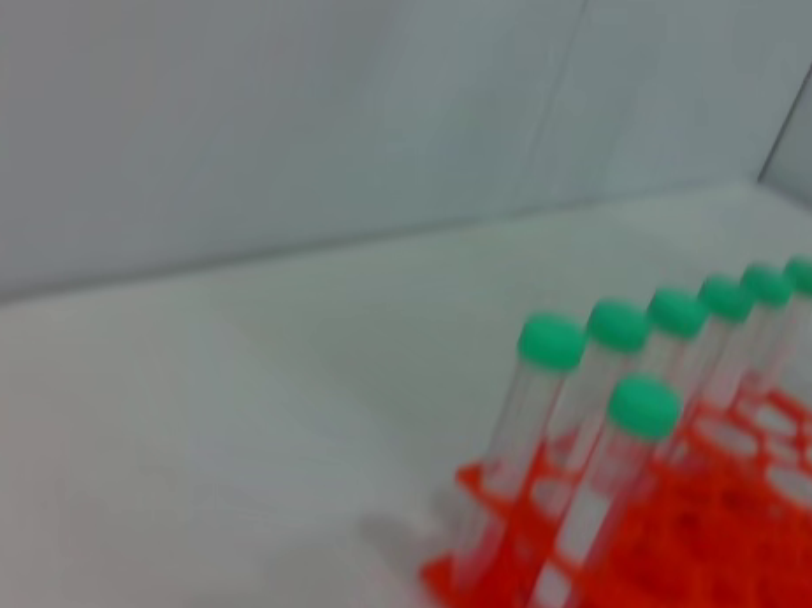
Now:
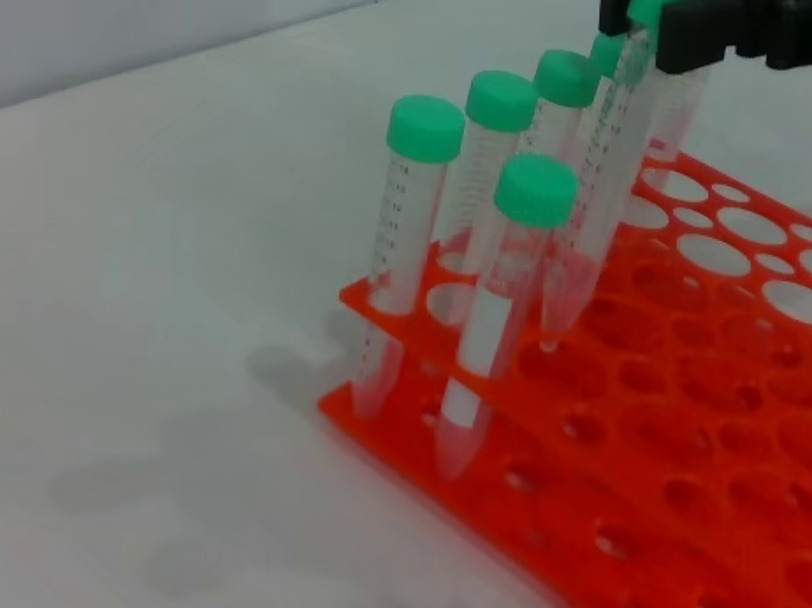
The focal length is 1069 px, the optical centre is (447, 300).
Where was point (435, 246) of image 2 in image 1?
[543, 443]
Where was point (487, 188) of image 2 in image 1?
[597, 398]
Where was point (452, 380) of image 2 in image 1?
[547, 566]
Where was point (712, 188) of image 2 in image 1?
[802, 424]
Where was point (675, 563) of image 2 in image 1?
out of view
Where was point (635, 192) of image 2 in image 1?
[729, 418]
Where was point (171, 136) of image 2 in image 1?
[316, 316]
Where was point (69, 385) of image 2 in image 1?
[209, 524]
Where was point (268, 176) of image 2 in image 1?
[395, 361]
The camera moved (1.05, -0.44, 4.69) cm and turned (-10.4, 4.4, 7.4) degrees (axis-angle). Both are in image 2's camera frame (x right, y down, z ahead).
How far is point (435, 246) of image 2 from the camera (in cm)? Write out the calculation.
Match in image 1: (543, 443)
Lens distortion: small
Corrected for the turn = (543, 443) rotated by (10.4, -4.4, -7.4) degrees = (465, 240)
Parallax in x = 465 − 435 = 30 px
Pixels from centre = 465 − 447 = 18 px
Depth = (focal length × move right − pixels from centre × move ahead) ÷ parallax = (1069 × 1.05 − 18 × 4.69) ÷ 30 = (1122.45 − 84.42) ÷ 30 = 1038.03 ÷ 30 = 34.6 cm
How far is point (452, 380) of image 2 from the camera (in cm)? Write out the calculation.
Match in image 1: (547, 566)
Lens distortion: small
Corrected for the turn = (547, 566) rotated by (10.4, -4.4, -7.4) degrees = (483, 357)
Parallax in x = 483 − 452 = 31 px
Pixels from centre = 483 − 447 = 36 px
Depth = (focal length × move right − pixels from centre × move ahead) ÷ parallax = (1069 × 1.05 − 36 × 4.69) ÷ 31 = (1122.45 − 168.84) ÷ 31 = 953.61 ÷ 31 = 30.8 cm
